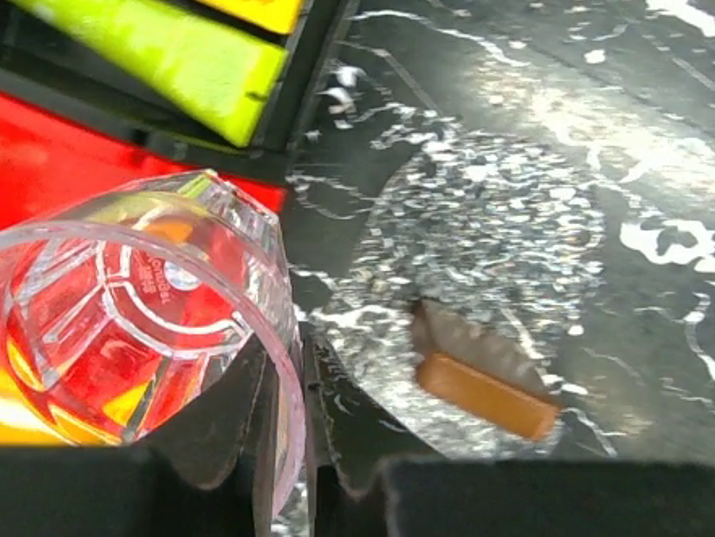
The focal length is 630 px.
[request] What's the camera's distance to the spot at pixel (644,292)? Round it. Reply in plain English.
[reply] The estimated depth of the spot at pixel (644,292) from the camera is 34 cm.
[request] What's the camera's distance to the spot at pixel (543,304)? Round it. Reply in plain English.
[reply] The distance from the camera to the spot at pixel (543,304) is 34 cm.
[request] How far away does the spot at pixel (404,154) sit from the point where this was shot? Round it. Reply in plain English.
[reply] From where the picture was taken, the spot at pixel (404,154) is about 32 cm away.
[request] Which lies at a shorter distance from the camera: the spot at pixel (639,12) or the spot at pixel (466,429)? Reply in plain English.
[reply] The nearer to the camera, of the spot at pixel (639,12) and the spot at pixel (466,429), is the spot at pixel (639,12).
